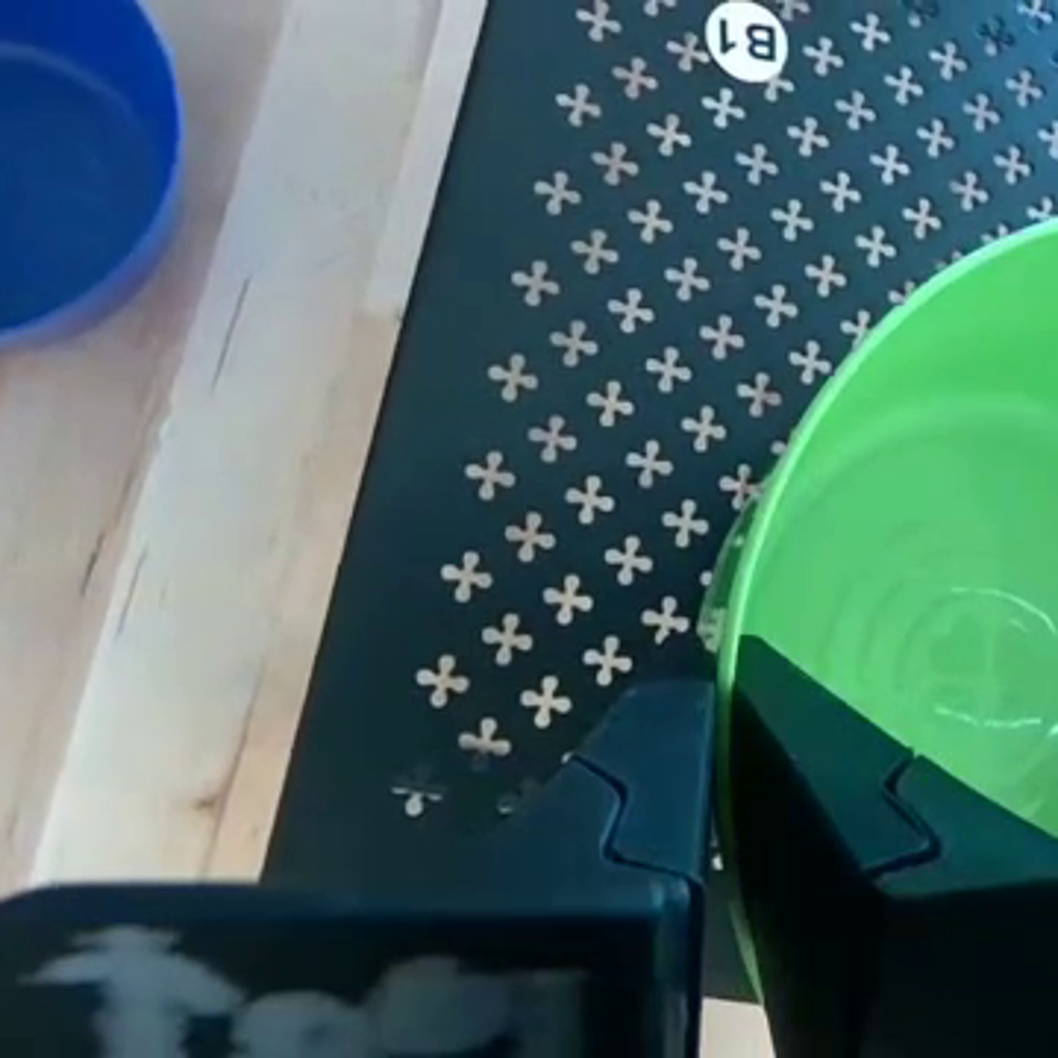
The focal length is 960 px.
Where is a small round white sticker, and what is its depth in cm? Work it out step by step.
Pixel: (747, 42)
Edges: (706, 41), (786, 41)
Apparent span = 786 - 706 = 80 px
Actual span ≈ 1.4 cm
Depth = focal length · actual span / apparent span = 960 · 1.4 / 80 = 16.8 cm
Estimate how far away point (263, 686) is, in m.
0.277
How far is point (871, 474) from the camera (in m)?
0.139
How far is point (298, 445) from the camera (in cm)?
28.7
